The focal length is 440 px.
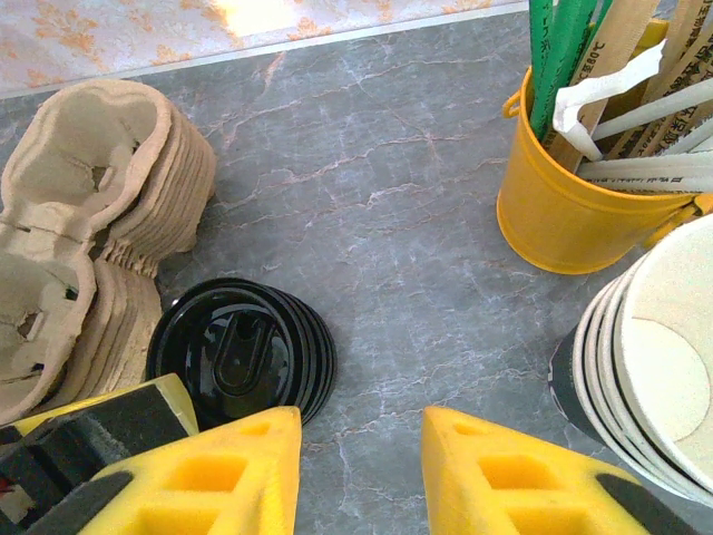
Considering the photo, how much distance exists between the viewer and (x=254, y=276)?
1.063 feet

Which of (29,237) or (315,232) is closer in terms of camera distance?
(29,237)

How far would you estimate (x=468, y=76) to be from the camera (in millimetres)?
344

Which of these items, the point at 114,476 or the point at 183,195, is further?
the point at 183,195

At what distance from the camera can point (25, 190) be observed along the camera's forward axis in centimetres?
27.0

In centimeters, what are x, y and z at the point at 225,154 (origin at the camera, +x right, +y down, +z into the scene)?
(-11.3, -9.1, 36.2)

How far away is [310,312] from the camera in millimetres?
260

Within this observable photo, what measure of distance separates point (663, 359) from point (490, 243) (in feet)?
0.446

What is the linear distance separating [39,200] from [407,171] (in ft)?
0.810

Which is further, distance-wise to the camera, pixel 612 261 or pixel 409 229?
pixel 409 229

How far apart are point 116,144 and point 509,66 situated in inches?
11.87

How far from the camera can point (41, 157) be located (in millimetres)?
278

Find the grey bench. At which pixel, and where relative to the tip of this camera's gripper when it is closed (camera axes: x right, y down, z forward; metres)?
[379,223], offset (0.013, -0.065, 0.226)

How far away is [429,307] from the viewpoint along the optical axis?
29.5cm

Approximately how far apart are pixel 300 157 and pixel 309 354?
0.586ft

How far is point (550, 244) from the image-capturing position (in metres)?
0.254

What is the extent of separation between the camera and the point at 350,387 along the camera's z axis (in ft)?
0.946

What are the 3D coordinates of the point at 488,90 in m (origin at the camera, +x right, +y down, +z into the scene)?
(0.099, -0.134, 0.337)
